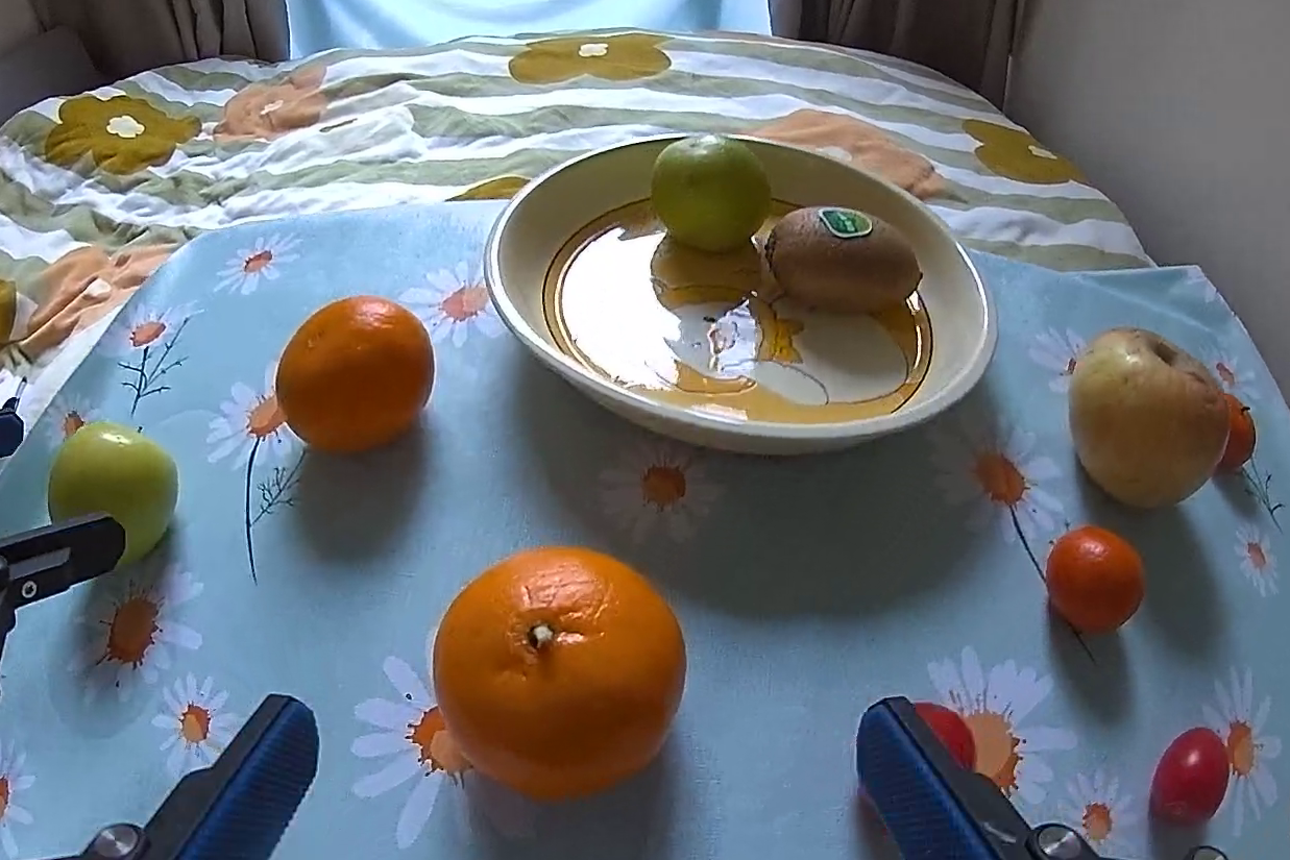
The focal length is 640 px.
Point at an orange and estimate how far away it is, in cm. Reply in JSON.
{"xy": [556, 656], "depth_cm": 12.8}
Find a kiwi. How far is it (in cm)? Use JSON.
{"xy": [845, 261], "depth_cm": 21.0}
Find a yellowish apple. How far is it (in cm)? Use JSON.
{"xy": [1117, 377], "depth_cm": 16.0}
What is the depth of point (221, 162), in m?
0.796
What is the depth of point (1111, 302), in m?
0.254
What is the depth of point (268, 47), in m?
1.070
